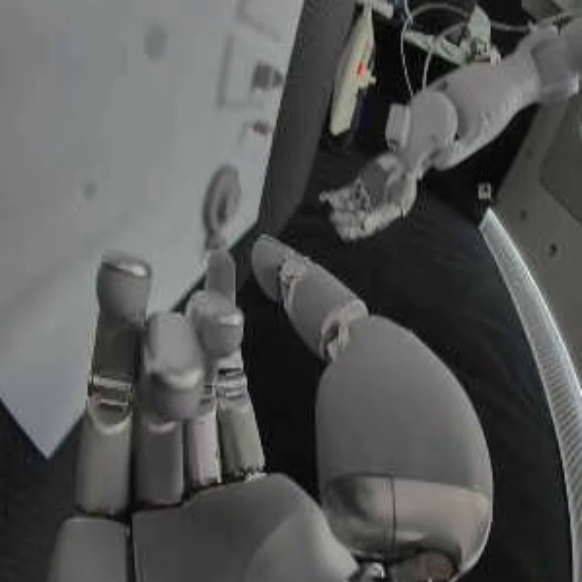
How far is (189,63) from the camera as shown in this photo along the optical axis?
5.93 inches

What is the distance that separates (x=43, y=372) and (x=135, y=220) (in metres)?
0.10

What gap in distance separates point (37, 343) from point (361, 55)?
1682mm

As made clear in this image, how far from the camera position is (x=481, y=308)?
4.664 feet

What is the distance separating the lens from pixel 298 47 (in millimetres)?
323

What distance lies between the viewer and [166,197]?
184 millimetres

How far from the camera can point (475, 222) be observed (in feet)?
7.78

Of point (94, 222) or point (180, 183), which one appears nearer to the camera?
point (94, 222)

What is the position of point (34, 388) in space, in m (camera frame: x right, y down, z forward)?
(-0.150, 0.042, 0.101)

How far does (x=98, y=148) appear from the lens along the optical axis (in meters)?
0.10

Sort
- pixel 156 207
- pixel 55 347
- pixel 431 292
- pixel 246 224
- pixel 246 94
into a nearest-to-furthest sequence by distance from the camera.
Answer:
pixel 55 347, pixel 156 207, pixel 246 94, pixel 246 224, pixel 431 292

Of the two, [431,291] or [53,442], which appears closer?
[53,442]

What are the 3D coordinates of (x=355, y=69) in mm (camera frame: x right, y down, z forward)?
(370, -991, 1261)

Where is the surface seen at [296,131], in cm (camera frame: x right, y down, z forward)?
(1.5, -24.7, 47.5)

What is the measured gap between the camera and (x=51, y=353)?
0.11 metres

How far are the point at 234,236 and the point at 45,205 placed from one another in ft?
0.91

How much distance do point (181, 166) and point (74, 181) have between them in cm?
10.0

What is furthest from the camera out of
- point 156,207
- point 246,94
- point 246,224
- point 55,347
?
point 246,224

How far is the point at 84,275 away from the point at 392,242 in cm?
165.8

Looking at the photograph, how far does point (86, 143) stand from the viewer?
3.80 inches

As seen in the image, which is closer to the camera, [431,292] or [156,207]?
[156,207]

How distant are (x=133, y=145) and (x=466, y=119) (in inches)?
18.66

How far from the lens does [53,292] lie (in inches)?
4.12
